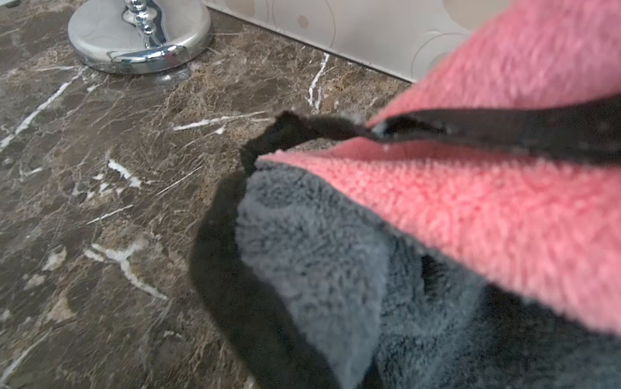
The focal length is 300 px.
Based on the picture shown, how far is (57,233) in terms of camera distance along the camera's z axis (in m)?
0.23

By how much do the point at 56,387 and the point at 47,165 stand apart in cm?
16.1

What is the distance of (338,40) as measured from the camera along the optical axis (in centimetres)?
42.6

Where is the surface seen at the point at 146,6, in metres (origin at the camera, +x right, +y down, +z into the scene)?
(-0.183, -0.200, 0.340)

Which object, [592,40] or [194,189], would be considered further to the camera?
[194,189]

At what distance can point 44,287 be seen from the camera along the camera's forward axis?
21.6 centimetres

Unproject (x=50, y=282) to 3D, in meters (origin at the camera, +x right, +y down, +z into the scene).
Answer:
(-0.167, 0.052, 0.217)

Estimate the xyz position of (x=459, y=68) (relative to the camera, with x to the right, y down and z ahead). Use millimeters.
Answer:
(31, -25, 57)

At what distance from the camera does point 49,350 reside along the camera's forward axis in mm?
198

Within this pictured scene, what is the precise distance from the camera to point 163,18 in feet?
1.14

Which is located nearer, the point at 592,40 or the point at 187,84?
the point at 592,40

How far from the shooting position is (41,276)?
0.22m

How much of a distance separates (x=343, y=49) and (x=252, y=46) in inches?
5.73

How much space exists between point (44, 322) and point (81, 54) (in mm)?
249

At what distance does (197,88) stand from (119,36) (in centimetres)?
10.0

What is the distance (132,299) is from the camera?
0.696 ft

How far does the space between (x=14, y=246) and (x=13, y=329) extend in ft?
0.18

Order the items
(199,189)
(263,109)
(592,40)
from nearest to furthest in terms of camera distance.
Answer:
1. (592,40)
2. (199,189)
3. (263,109)

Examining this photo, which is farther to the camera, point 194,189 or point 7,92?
point 7,92

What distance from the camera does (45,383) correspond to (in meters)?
0.19

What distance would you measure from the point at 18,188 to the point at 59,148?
0.129ft

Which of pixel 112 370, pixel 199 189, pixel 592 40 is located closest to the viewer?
pixel 592 40

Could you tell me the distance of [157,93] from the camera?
1.022 feet
